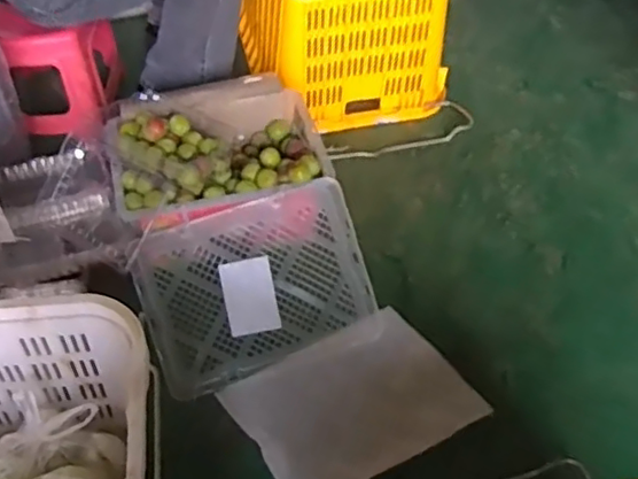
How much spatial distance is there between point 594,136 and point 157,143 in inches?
37.23

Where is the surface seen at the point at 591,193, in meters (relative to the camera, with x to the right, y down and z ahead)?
(0.533, -0.077, 1.469)

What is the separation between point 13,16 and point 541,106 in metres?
1.18

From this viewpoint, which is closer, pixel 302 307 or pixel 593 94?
pixel 302 307

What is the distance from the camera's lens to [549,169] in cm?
151.7

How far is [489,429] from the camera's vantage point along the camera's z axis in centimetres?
107.3

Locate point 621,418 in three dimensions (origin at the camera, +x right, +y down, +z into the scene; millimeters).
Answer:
(471, 290, 1106)

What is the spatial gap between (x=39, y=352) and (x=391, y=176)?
2.808ft

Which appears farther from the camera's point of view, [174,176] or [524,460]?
[174,176]

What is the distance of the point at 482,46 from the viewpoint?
6.044 ft

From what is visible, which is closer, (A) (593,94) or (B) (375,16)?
(B) (375,16)

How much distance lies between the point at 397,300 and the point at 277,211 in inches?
11.28

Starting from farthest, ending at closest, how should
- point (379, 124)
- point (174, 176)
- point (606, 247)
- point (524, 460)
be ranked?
point (379, 124) > point (606, 247) > point (174, 176) > point (524, 460)

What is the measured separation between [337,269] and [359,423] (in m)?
0.27

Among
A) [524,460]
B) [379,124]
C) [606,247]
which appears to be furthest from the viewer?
[379,124]

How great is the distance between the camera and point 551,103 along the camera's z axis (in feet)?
5.52

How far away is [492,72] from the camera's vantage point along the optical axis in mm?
1756

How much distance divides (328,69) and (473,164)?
0.37 metres

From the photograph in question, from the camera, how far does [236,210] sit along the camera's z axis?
1.19m

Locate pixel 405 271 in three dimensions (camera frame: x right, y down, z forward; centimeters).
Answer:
(15.9, 6.9, 132.7)

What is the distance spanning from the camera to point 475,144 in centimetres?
158.0

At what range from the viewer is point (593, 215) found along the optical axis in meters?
1.43

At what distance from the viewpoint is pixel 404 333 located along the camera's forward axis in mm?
1181
